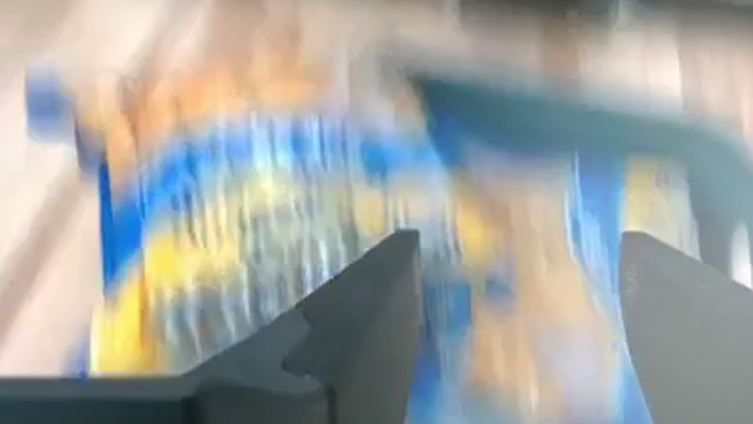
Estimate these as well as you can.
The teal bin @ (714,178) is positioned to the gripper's right.
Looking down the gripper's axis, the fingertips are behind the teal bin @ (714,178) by 13 cm.
